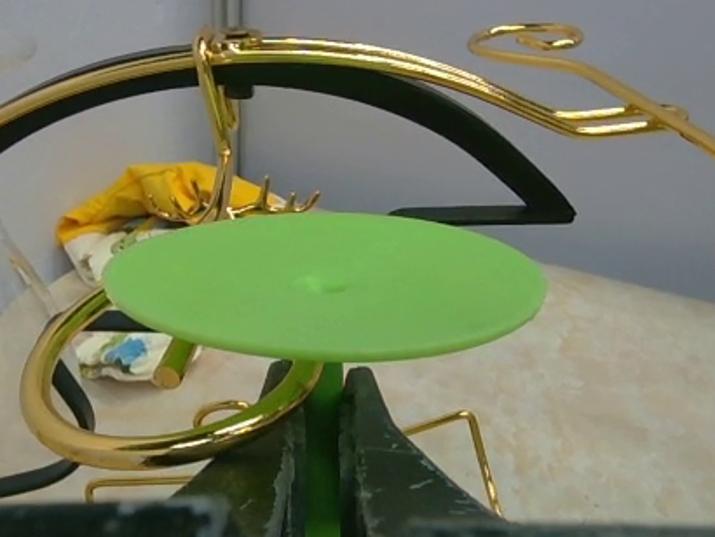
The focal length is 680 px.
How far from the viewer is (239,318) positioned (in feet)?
0.328

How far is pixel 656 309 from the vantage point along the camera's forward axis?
0.680 meters

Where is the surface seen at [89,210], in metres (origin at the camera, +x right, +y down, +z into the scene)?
(-0.258, -0.056, 0.647)

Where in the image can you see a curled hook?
[133, 435]

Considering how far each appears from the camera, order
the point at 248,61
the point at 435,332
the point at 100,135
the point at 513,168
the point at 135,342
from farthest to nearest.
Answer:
the point at 100,135
the point at 135,342
the point at 513,168
the point at 248,61
the point at 435,332

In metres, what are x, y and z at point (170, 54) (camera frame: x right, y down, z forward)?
(-0.047, -0.054, 0.171)

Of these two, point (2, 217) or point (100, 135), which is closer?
point (2, 217)

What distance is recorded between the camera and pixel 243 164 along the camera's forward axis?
903 mm

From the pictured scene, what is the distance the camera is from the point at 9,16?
0.540 m

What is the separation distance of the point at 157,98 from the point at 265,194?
0.778 feet

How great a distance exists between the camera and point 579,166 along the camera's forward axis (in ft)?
2.438

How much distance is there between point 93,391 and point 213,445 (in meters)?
0.432

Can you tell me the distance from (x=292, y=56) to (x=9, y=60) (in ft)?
1.570

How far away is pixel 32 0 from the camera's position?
21.92 inches

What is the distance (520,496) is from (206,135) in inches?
23.62

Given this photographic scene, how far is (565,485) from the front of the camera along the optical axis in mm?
455

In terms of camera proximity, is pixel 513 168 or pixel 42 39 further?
pixel 42 39

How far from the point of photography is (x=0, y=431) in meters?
0.440
